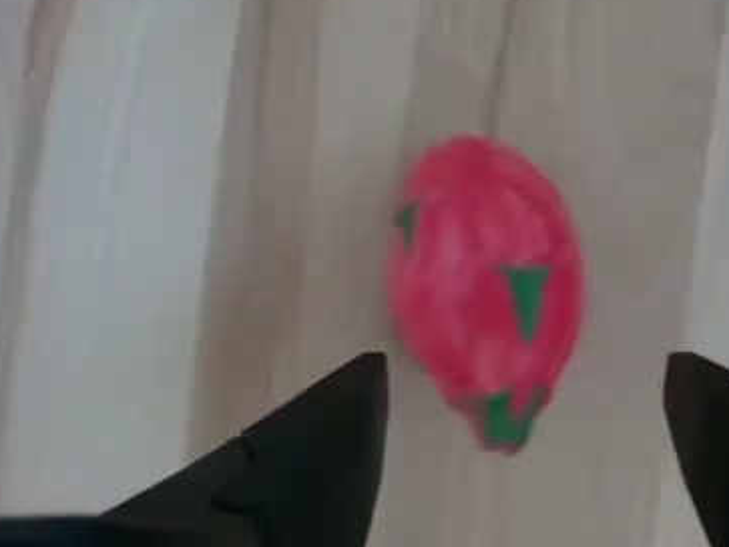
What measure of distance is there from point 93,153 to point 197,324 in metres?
0.05

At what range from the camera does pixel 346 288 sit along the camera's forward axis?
7.14 inches

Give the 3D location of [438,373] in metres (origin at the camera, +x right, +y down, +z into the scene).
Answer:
(0.017, 0.022, 0.145)

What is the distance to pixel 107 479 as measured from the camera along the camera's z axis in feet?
0.59

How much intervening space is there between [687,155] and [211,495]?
176 mm

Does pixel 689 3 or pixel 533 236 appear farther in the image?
pixel 689 3

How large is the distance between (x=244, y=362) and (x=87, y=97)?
7.7 centimetres

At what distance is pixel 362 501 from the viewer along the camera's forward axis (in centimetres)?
9.1

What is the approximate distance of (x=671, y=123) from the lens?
0.609 feet

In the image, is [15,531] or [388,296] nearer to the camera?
[15,531]

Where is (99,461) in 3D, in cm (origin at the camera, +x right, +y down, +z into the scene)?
(-6.7, 4.8, 17.9)

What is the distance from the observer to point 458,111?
7.14 inches

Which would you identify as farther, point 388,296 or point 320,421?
point 388,296

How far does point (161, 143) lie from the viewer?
0.18 metres

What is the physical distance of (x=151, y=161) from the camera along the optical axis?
0.18m

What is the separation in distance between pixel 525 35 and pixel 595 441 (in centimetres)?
12.2

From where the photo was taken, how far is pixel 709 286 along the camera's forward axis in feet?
0.62

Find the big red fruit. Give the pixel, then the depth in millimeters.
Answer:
(489,298), 139 millimeters
